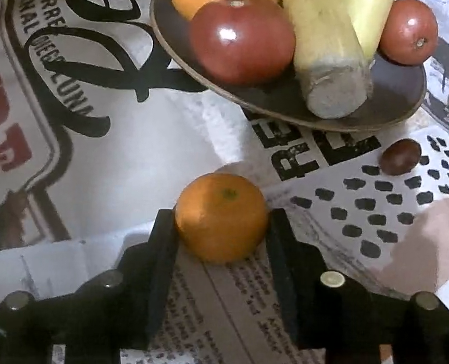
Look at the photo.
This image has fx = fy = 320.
I'm checking: the small dark round fruit at (400, 156) further than 10 inches from the camera? True or false?
False.
Tell me how far into the scene the dark brown plate at (395, 101) sits, measured from the camera. Answer in a sentence.
The dark brown plate at (395, 101) lies at roughly 6.6 inches from the camera.
The surface at (124, 48) is how far from the camera? Answer in a sentence.
The picture puts the surface at (124, 48) at a depth of 6.7 inches.
